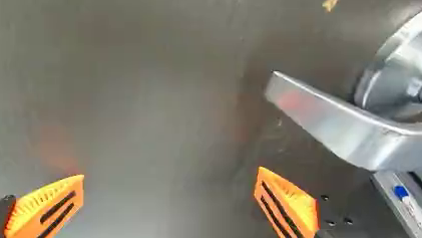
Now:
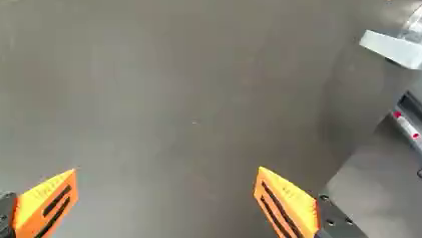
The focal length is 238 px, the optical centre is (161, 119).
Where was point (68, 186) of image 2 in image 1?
moved
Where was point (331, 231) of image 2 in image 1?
on the gripper
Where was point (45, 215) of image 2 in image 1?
on the gripper
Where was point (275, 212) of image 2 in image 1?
on the gripper
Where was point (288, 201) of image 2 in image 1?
on the gripper
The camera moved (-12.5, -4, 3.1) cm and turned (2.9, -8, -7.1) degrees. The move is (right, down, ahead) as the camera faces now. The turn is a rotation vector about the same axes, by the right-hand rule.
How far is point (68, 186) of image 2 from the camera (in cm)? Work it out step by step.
Match in image 1: it moved, so can't triangulate
Depth by eye ~ 17.5 cm
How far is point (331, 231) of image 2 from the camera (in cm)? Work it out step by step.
Match in image 1: it moves with the camera, so can't triangulate
Depth by eye ~ 10.9 cm
